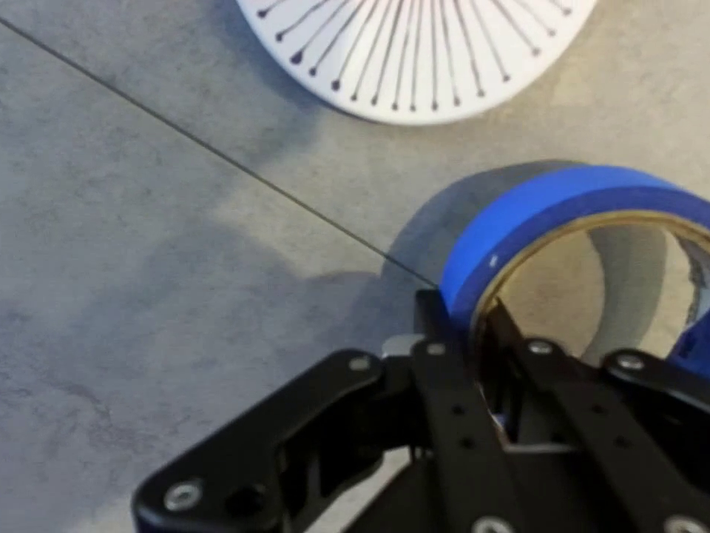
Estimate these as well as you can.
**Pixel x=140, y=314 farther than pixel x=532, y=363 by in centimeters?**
5.7 centimetres

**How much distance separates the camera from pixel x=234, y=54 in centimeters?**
15.2 centimetres

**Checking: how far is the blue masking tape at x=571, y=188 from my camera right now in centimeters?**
14.0 centimetres

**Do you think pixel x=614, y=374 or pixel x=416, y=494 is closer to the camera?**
pixel x=416, y=494

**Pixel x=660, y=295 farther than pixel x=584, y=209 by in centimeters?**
5.7 centimetres

